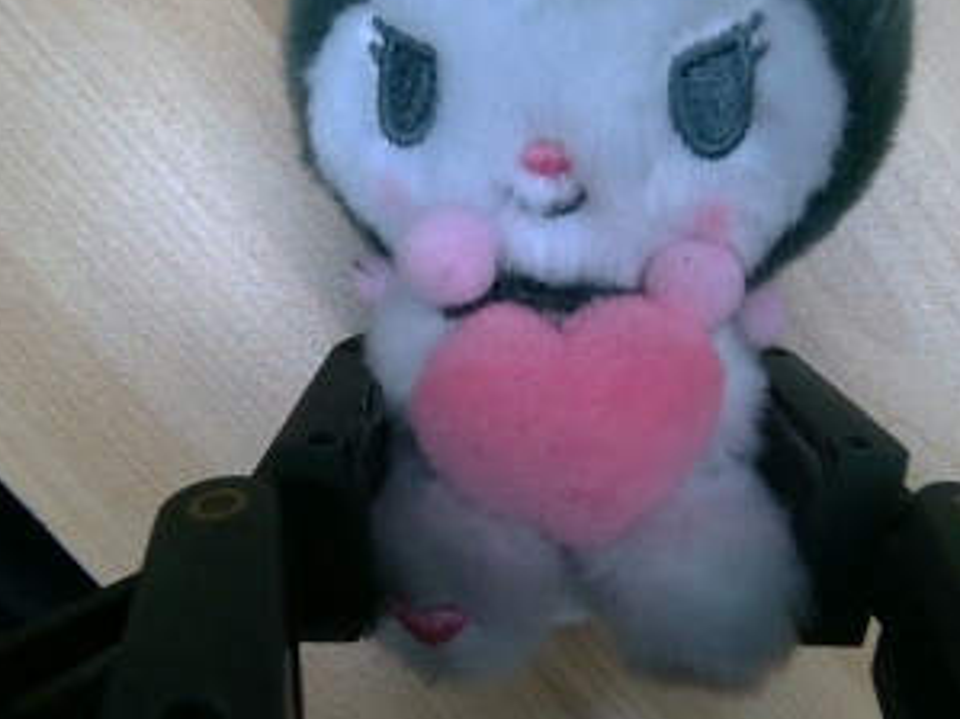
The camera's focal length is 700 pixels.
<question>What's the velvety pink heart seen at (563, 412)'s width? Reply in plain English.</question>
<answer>In reality, the velvety pink heart seen at (563, 412) is 2.7 cm wide.</answer>
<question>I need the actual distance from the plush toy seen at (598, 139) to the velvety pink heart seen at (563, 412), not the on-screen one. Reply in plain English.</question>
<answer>Straight-line distance, the plush toy seen at (598, 139) to the velvety pink heart seen at (563, 412): 2.6 cm.</answer>
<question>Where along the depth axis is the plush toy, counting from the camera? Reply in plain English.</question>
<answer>The plush toy is at a depth of 6.5 cm.</answer>
